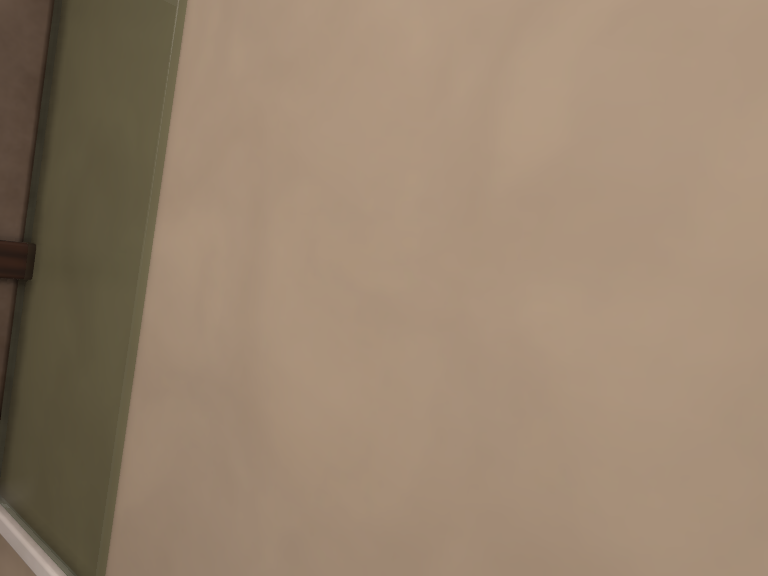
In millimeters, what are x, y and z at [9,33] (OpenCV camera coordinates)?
(-948, -644, 1494)

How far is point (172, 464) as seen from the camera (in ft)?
3.800

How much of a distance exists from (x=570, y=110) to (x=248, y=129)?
0.600m

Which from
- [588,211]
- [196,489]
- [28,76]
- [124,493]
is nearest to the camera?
[588,211]

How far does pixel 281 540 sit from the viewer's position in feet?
3.143

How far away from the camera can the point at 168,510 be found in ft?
3.800

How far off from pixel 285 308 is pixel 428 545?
428mm

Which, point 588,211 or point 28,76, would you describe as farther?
point 28,76

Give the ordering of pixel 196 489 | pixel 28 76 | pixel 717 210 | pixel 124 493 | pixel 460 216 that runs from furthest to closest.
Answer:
1. pixel 28 76
2. pixel 124 493
3. pixel 196 489
4. pixel 460 216
5. pixel 717 210

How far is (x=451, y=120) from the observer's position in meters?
0.799

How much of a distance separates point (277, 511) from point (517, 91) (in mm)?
738

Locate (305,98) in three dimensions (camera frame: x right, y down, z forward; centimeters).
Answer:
(-13.0, -31.4, 97.9)

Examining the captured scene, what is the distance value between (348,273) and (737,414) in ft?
1.751

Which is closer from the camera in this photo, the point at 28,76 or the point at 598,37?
the point at 598,37

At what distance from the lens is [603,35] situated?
0.677 meters

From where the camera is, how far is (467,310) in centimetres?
76.8

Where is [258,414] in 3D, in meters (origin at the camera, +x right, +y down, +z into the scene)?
(-0.215, 0.216, 1.009)

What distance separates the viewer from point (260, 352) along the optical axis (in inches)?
39.95

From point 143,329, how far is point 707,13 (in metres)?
1.123

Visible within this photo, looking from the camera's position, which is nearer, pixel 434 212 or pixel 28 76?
pixel 434 212

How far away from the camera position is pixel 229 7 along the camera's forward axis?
3.686ft

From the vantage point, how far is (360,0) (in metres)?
0.914

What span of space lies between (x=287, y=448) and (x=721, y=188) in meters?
0.715
